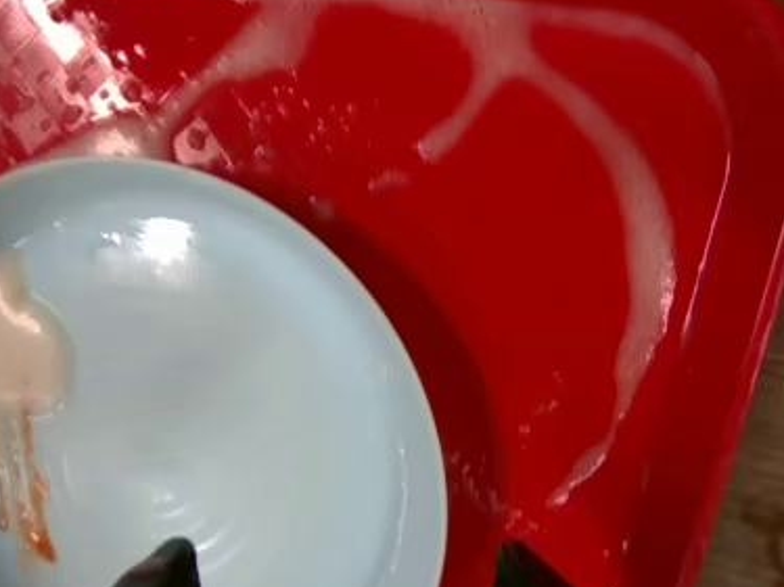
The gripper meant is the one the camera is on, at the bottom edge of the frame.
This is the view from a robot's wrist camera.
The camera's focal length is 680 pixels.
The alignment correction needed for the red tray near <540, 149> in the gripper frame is 5.0 centimetres right and 3.9 centimetres up.
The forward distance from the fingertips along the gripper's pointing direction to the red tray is 10.6 centimetres.
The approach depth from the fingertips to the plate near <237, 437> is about 10.0 centimetres.
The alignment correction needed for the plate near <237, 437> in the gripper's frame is 3.3 centimetres left and 4.6 centimetres down.
